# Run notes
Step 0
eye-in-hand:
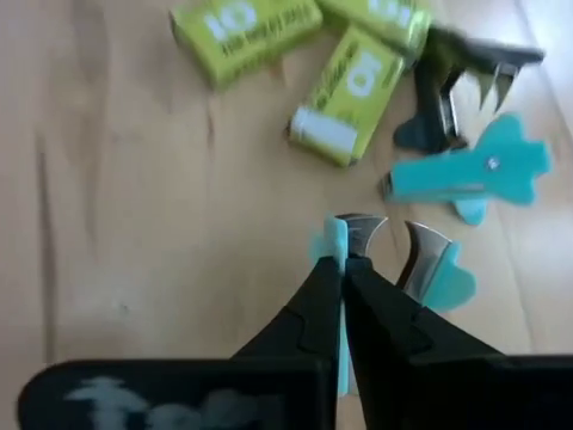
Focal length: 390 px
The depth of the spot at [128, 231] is 13.3 centimeters.
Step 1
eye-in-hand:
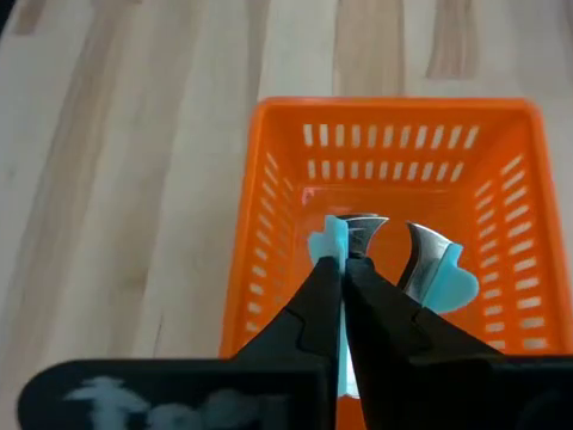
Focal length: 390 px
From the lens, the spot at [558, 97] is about 20.4 centimeters away.
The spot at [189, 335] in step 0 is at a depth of 12.9 centimeters.
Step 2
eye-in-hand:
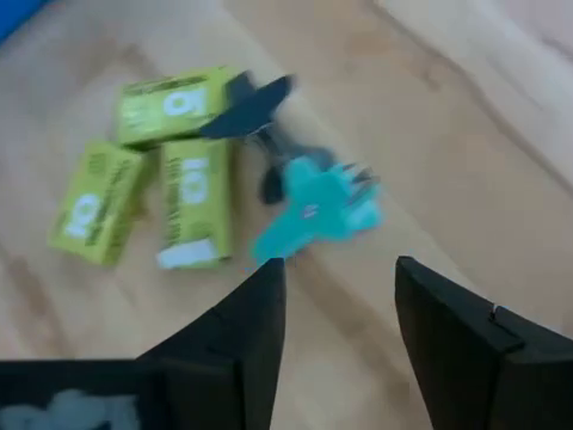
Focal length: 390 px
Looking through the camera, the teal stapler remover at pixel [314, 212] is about 13.1 centimeters away.
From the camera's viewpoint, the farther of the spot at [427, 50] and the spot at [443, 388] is the spot at [427, 50].
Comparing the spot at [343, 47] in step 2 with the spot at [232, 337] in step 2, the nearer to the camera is the spot at [232, 337] in step 2.
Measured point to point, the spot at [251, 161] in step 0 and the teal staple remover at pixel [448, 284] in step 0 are 8.5 centimeters apart.
